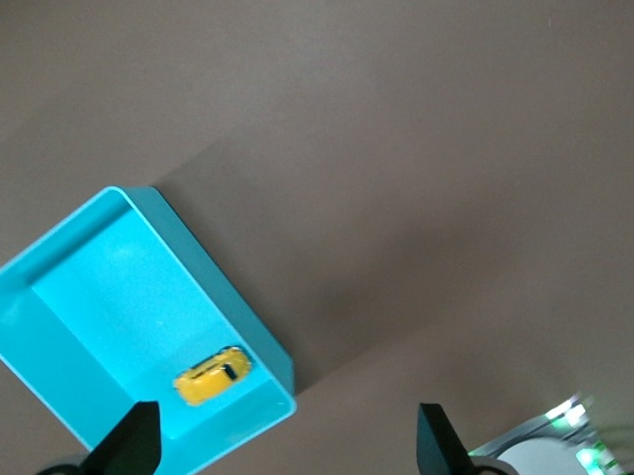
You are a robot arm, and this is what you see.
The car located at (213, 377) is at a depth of 56.1 centimetres.
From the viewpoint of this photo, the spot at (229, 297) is 53.4 centimetres away.
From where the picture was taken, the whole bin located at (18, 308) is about 54.6 centimetres away.
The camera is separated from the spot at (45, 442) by 64.1 centimetres.
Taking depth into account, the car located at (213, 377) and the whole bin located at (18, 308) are 25.5 centimetres apart.
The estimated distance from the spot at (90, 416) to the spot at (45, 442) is 17.8 centimetres.
